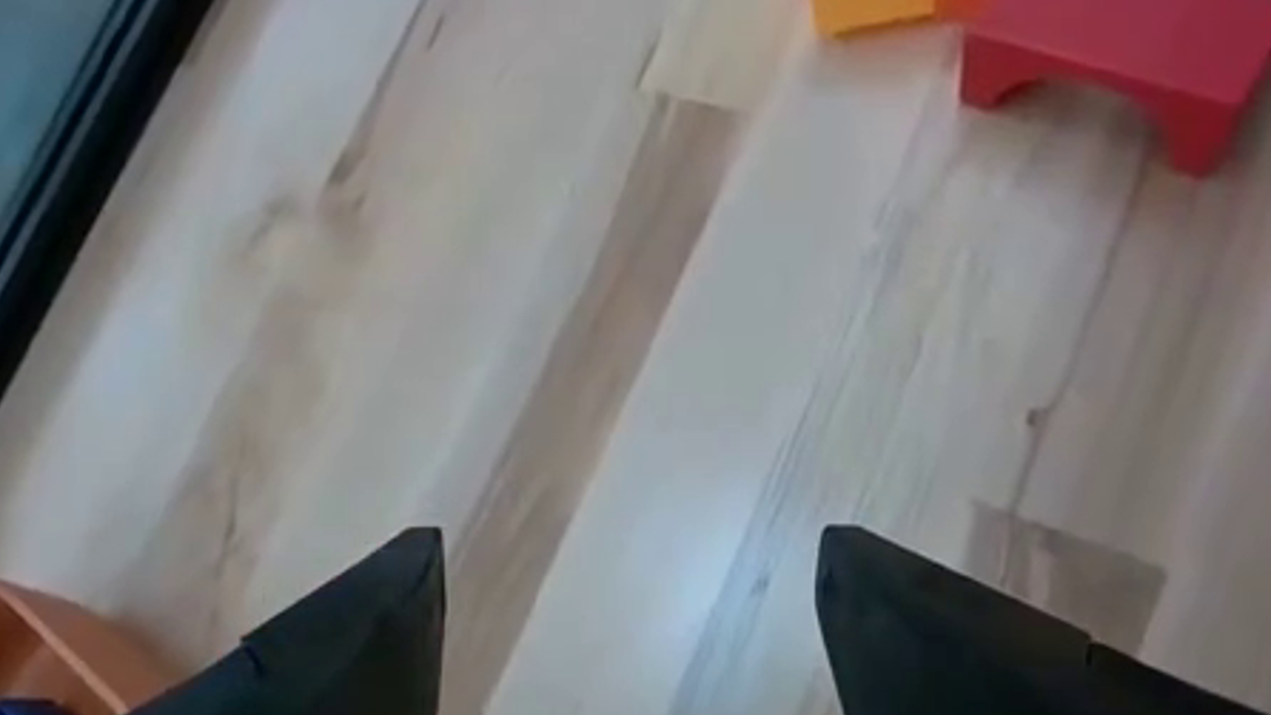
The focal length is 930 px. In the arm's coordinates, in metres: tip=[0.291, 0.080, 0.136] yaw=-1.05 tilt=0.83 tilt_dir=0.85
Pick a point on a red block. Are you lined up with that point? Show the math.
Red block: at (1135, 24)
Where the gripper would land if it went straight down: (772, 699)
Offset right in the picture ≈ 0.099 m
Offset up in the picture ≈ 0.133 m
Picture right, in the arm's axes = (cos(yaw), sin(yaw)) = (cos(-1.05), sin(-1.05)) = (0.498, -0.867)
Picture up, in the arm's axes = (-sin(yaw), cos(yaw)) = (0.867, 0.498)
Move = offset right * picture right + offset up * picture up = 0.099 * (0.498, -0.867) + 0.133 * (0.867, 0.498) = (0.165, -0.020) m
New position = tip + move = (0.291, 0.080) + (0.165, -0.020) = (0.456, 0.060) m
Length of the move = sqrt(0.165^2 + (-0.020)^2) = 0.166 m
Lined up (within 0.02 m)? 0.166 >= 0.02, so no
